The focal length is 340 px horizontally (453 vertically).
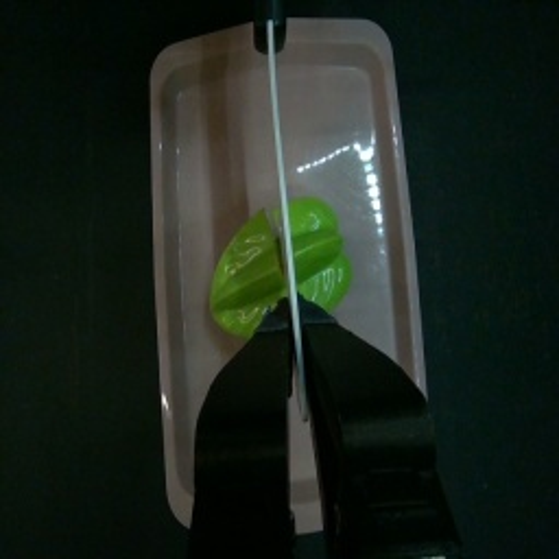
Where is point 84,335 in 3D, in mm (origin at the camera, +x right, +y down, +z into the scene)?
(-124, 27, 214)

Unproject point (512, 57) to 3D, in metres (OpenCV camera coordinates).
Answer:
(0.154, -0.110, 0.227)

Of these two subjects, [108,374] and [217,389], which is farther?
[108,374]

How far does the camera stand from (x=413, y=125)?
0.729ft

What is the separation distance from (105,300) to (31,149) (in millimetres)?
95

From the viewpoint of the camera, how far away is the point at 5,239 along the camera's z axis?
0.220 m

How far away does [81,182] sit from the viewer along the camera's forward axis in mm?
225

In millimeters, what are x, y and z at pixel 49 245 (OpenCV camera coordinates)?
(-151, -16, 220)

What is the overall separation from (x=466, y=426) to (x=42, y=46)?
335mm

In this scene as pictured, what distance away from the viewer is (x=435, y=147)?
0.724 ft

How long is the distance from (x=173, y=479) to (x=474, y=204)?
8.65 inches

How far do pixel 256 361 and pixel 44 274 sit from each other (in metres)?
0.192

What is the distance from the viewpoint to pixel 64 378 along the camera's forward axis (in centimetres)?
21.1

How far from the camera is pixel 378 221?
213mm

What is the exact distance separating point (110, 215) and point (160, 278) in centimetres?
5.4

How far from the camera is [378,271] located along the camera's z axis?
0.210m

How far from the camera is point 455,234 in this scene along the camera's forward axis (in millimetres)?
215

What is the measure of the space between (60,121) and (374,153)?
21.0 centimetres

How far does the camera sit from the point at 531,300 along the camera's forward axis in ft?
0.688

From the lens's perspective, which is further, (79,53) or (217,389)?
(79,53)
